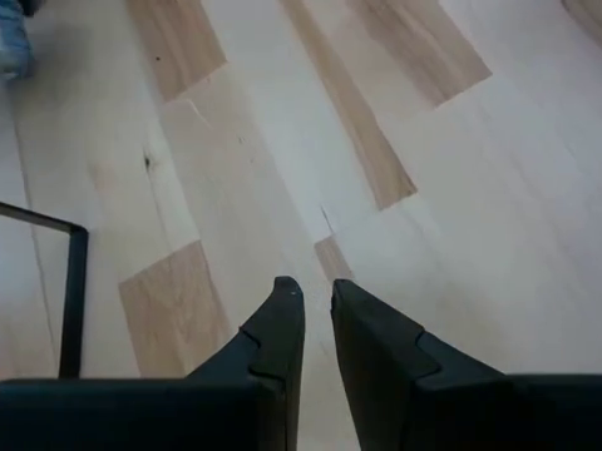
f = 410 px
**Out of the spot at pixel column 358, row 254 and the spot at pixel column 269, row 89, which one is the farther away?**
The spot at pixel column 269, row 89

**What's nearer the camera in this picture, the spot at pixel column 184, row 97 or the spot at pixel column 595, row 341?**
The spot at pixel column 595, row 341

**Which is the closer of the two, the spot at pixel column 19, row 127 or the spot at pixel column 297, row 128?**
The spot at pixel column 297, row 128

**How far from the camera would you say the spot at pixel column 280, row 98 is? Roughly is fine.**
About 177 millimeters

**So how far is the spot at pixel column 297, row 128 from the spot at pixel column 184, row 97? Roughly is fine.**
About 63 millimeters

